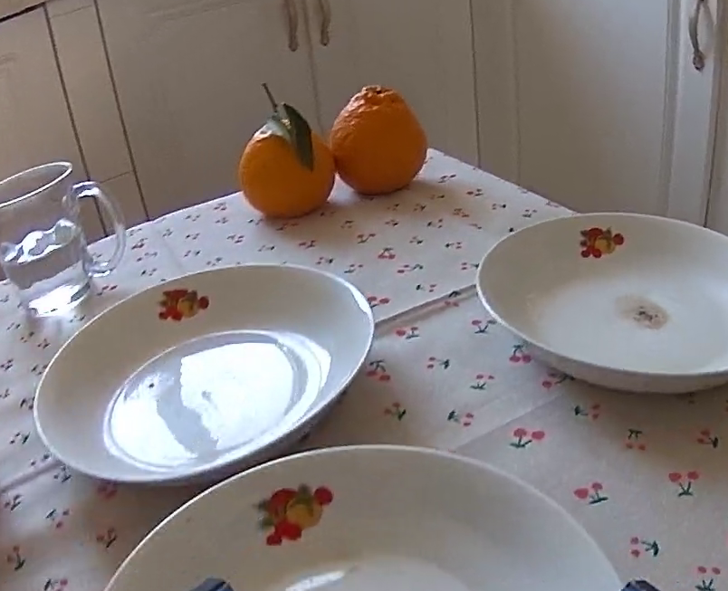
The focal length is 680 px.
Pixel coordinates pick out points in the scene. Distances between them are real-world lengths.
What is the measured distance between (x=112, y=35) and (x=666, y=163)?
0.969 m

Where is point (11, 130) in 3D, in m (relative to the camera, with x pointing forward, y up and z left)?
(1.051, 0.314, 0.616)

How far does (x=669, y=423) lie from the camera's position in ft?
0.956

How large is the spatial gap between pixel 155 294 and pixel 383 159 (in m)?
0.234

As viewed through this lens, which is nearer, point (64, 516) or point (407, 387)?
point (64, 516)

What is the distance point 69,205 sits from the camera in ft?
1.487

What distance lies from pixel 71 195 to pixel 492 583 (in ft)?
1.282

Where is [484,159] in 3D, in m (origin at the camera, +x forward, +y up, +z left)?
(1.546, 0.323, -0.274)

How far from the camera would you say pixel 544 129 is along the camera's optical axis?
4.334 ft

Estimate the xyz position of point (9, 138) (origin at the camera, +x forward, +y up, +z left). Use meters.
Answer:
(1.056, 0.301, 0.621)

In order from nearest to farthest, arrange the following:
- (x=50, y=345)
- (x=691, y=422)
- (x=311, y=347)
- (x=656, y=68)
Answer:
(x=691, y=422)
(x=311, y=347)
(x=50, y=345)
(x=656, y=68)

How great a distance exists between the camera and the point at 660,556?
0.228 meters

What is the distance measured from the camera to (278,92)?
4.161ft

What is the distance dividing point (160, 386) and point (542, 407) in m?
0.208

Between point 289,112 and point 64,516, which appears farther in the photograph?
point 289,112

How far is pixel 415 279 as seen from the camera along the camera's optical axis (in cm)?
44.2

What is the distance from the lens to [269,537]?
247mm

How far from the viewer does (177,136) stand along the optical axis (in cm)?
121.2

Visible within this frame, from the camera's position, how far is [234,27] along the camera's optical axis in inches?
46.24

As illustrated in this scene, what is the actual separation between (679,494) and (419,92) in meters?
1.271

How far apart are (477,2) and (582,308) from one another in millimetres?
1166

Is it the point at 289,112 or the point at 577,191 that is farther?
the point at 577,191

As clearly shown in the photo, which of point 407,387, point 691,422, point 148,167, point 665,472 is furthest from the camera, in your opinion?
point 148,167
